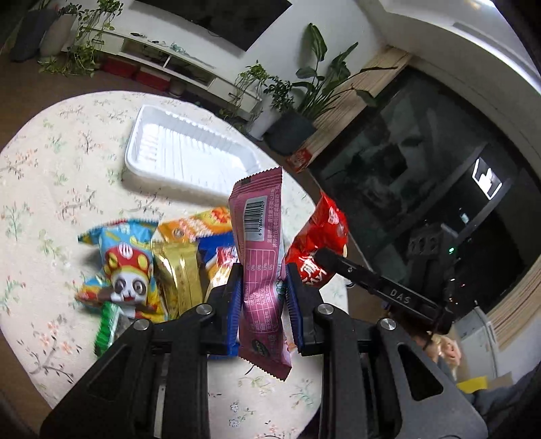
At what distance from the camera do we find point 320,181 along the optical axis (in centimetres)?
298.0

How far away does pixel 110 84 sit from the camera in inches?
42.37

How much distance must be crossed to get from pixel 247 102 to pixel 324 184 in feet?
5.36

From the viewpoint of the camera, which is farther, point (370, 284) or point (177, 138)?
point (177, 138)

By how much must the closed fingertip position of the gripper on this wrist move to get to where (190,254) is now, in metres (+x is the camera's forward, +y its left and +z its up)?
(0.035, 0.062, 0.004)

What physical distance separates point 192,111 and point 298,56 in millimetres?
2171

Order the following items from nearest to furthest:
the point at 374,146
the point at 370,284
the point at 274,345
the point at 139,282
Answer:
1. the point at 274,345
2. the point at 139,282
3. the point at 370,284
4. the point at 374,146

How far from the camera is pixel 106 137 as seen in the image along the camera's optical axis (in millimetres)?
221

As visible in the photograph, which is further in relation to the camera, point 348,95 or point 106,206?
point 348,95

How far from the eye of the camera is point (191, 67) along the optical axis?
153.8cm

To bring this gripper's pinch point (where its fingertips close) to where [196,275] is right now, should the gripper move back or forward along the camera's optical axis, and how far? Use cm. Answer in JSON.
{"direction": "forward", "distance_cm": 2.8}

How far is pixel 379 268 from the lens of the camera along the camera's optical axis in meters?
2.28

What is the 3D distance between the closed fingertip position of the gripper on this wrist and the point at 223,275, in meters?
0.05

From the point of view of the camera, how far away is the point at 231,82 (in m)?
1.65

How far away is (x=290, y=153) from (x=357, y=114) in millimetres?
1154

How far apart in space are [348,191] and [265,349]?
9.608 feet

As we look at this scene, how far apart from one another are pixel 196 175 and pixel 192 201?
6.0 centimetres

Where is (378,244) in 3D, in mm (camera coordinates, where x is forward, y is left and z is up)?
(2370, -1438, -342)

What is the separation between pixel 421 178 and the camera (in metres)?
2.13

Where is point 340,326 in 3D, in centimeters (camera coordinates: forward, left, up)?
(6.5, -2.8, -3.9)

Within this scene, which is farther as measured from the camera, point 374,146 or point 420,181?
point 374,146

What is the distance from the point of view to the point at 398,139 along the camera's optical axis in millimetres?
2315

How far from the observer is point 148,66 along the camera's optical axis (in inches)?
51.30

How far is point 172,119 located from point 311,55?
242.2 centimetres

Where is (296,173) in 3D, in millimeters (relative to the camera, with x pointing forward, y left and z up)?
(2475, -384, 540)

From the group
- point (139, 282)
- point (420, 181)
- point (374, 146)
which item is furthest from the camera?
point (374, 146)

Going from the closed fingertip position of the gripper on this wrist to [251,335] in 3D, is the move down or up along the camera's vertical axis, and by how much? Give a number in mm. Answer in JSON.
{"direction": "down", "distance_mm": 28}
